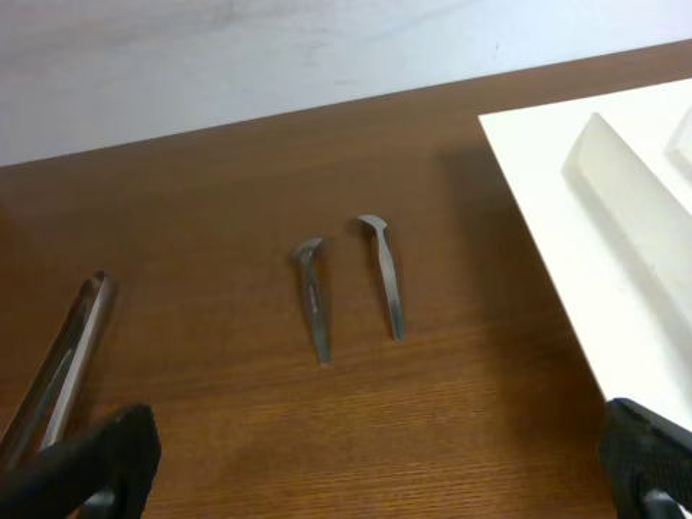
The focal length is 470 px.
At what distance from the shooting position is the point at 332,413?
0.27 meters

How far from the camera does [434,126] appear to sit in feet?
1.62

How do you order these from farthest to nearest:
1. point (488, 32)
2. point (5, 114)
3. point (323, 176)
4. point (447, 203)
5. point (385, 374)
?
point (5, 114), point (488, 32), point (323, 176), point (447, 203), point (385, 374)

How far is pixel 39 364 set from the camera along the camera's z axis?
1.154ft

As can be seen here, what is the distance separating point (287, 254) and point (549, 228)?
202 millimetres

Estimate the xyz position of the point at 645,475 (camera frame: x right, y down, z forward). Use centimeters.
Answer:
(5.2, 3.7, 7.7)

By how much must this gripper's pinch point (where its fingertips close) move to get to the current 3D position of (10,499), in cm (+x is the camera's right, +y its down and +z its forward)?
(-5.0, -0.3, -3.2)

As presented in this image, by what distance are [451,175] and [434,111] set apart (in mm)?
136

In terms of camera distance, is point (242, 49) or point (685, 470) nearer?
point (685, 470)

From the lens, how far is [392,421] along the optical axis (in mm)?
254

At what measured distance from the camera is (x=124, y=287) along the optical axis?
0.40 metres

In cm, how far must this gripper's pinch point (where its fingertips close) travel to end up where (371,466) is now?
16.0

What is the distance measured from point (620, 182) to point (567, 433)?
195 millimetres

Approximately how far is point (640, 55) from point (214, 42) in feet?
1.65

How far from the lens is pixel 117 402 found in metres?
0.31

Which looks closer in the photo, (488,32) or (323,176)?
(323,176)

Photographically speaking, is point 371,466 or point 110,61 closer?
point 371,466

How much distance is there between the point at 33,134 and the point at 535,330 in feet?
2.18

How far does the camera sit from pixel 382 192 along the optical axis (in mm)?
421

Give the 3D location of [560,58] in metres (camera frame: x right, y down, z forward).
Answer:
(0.264, -0.249, 0.556)

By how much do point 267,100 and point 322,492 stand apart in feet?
1.61

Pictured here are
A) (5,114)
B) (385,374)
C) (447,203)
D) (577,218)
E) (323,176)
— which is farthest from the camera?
(5,114)

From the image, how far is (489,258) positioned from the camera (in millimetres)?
330

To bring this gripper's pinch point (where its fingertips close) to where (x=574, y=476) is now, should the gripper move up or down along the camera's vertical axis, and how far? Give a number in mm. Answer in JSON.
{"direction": "down", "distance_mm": 68}

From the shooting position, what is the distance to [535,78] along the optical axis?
534 millimetres

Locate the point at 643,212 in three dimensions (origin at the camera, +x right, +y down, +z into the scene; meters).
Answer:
(0.199, -0.032, 0.297)

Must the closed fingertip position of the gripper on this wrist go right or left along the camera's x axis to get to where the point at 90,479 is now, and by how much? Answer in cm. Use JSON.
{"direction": "left", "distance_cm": 4.7}
